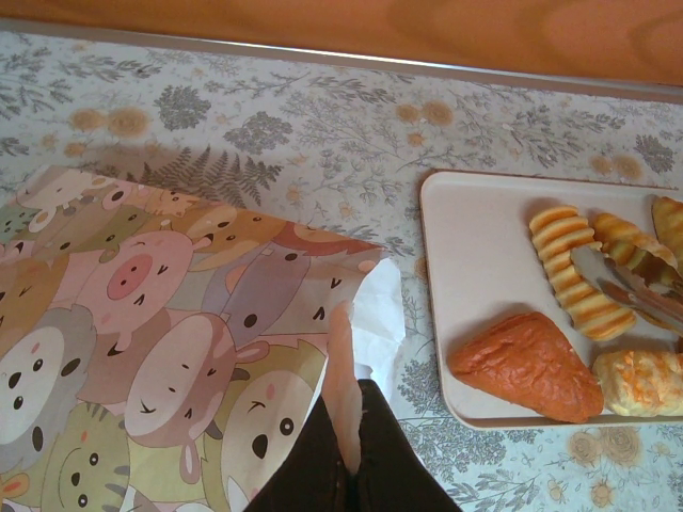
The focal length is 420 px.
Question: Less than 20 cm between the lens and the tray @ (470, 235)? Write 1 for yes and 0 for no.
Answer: 0

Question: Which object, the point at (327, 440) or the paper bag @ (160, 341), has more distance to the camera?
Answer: paper bag @ (160, 341)

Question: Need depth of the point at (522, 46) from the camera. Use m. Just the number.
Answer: 0.558

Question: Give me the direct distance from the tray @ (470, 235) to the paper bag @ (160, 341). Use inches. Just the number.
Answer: 14.1

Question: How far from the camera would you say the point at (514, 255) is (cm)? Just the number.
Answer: 45.2

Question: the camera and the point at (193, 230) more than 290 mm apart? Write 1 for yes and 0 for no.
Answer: 0

